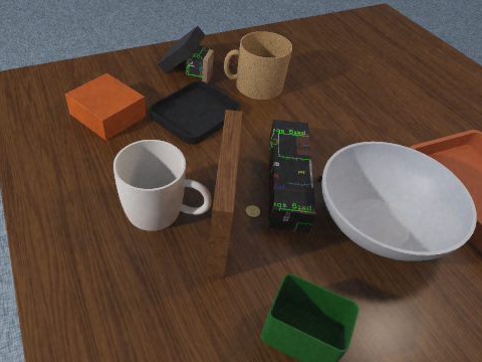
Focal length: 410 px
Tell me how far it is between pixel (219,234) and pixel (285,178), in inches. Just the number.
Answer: 7.2
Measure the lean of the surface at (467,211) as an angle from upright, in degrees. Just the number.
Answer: 14
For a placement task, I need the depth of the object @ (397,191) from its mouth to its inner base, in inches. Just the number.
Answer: 2.7
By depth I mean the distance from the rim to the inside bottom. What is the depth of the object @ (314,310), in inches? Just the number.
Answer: 2.5
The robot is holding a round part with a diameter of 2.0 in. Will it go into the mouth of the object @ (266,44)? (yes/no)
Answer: yes
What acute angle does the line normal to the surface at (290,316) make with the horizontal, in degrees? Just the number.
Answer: 90
